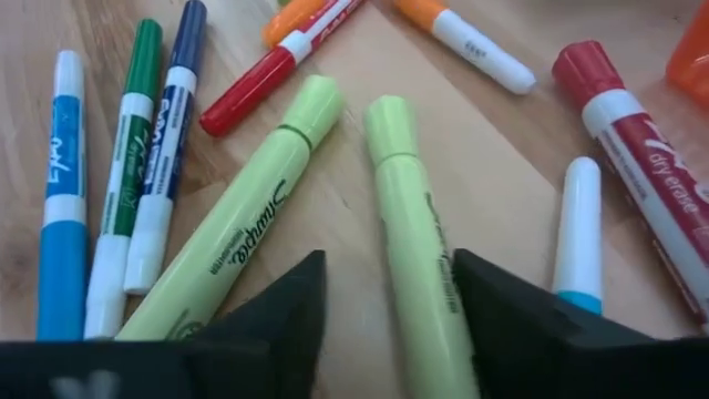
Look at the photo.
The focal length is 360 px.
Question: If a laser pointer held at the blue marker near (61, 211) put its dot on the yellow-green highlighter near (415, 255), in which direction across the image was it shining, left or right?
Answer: Right

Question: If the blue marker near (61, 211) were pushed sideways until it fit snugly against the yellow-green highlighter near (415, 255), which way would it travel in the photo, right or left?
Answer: Right

